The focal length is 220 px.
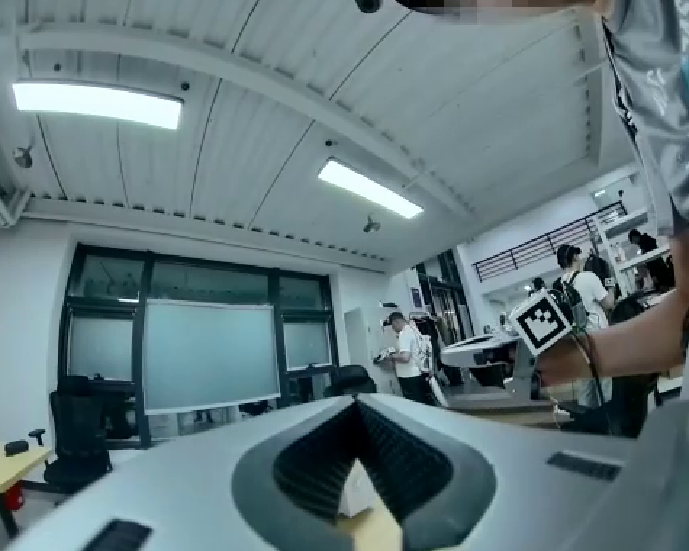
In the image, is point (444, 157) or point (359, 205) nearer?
point (444, 157)

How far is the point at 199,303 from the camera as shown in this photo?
8.317 feet

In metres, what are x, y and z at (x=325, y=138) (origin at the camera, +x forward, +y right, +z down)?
(1.793, -0.178, -1.230)

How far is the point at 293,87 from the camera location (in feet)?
4.120

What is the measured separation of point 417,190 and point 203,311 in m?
3.226

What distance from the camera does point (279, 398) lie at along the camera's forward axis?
2655 millimetres

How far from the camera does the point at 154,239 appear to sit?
205.0 cm

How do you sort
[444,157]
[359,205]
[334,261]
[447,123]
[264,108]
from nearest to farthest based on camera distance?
[264,108] → [447,123] → [444,157] → [359,205] → [334,261]

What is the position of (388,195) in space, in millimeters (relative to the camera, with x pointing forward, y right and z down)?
(2146, 439, -829)

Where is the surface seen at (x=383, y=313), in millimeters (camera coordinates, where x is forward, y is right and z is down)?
(3331, 610, 601)

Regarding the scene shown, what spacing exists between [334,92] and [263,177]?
106.1cm

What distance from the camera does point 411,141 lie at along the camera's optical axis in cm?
197.8

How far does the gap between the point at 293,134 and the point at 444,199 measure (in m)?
2.080

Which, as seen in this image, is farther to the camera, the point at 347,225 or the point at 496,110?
the point at 347,225

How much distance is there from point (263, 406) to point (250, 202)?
100.06 inches

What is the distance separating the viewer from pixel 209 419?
2.060m

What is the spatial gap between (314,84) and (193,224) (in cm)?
205.0

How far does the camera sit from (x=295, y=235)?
127.76 inches

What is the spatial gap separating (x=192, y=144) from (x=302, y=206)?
4.625 ft

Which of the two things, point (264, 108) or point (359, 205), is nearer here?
point (264, 108)

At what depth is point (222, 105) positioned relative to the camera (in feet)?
4.117

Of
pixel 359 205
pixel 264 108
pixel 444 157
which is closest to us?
pixel 264 108

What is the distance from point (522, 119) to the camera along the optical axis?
5.629 feet
